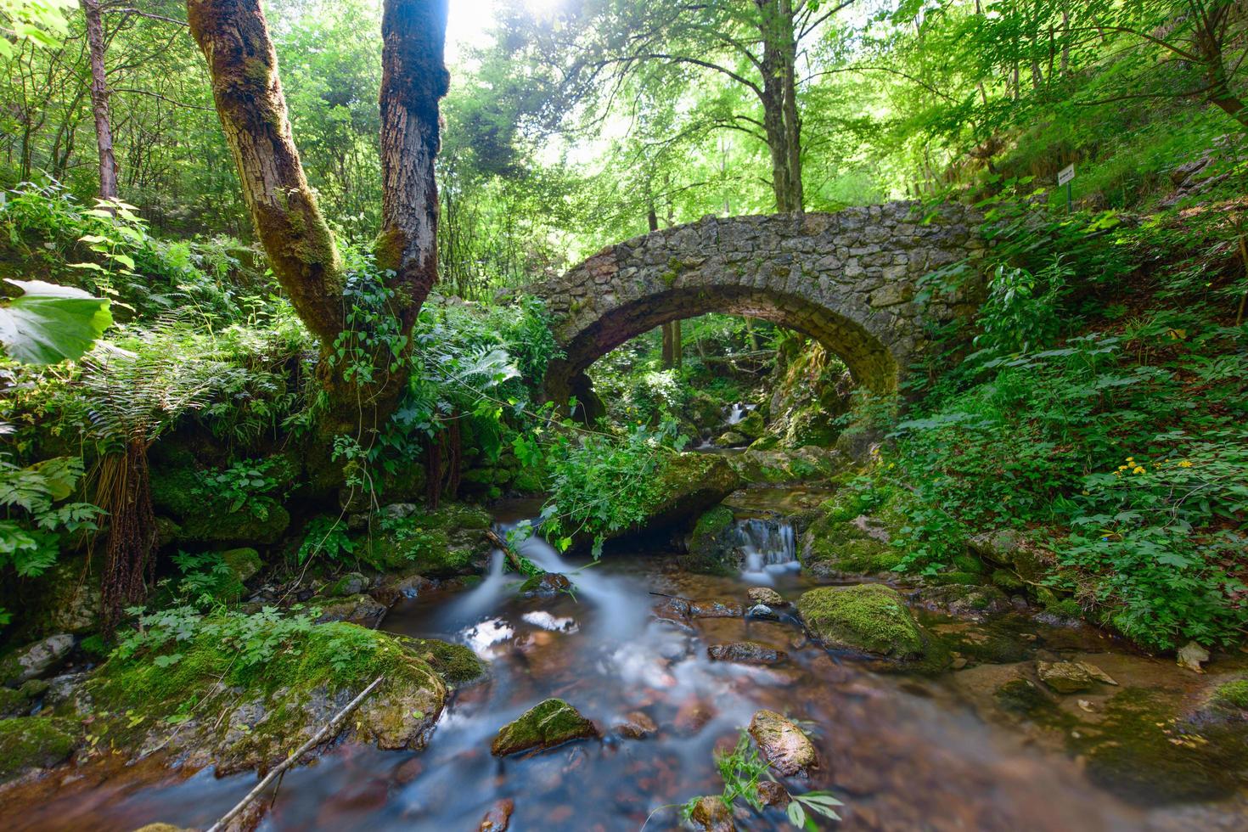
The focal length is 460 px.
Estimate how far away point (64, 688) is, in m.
2.139
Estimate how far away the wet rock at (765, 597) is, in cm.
340.6
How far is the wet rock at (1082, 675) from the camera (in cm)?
220.7
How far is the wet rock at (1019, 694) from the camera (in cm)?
217.0
